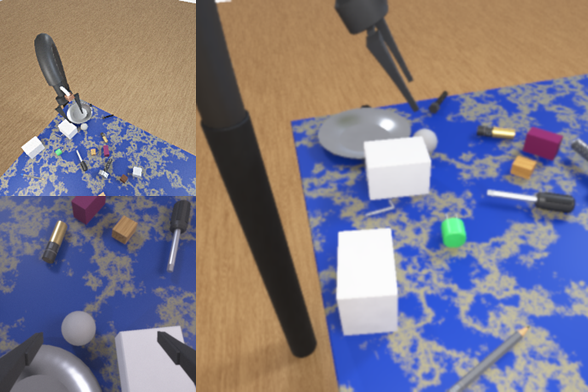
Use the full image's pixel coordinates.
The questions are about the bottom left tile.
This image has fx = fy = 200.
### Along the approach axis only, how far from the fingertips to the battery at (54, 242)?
16.1 cm.

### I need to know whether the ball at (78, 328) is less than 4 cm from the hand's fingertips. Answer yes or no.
No.

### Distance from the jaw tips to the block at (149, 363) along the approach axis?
4.2 cm.

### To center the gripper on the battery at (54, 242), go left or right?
Left.

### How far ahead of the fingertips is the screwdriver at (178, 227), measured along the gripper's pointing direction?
16.7 cm.

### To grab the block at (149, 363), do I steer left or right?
Right.

